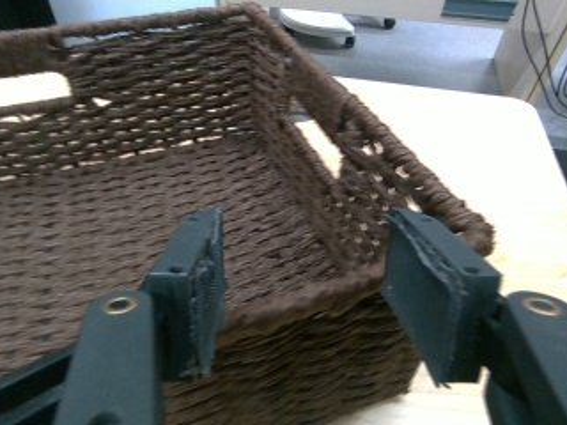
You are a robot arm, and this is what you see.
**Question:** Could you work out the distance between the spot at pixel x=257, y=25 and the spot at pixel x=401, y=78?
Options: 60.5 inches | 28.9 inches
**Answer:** 60.5 inches

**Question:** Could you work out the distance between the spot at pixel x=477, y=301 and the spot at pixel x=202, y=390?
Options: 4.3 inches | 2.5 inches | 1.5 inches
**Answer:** 4.3 inches

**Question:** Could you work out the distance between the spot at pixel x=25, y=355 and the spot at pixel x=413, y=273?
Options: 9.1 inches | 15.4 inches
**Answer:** 9.1 inches

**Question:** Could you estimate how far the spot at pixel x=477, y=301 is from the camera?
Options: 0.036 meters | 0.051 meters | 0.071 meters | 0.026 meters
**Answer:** 0.071 meters

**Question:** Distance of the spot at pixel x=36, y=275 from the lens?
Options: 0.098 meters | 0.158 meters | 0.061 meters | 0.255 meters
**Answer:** 0.255 meters

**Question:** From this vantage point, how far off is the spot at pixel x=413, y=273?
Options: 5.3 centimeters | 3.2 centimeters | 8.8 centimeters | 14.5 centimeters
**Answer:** 8.8 centimeters

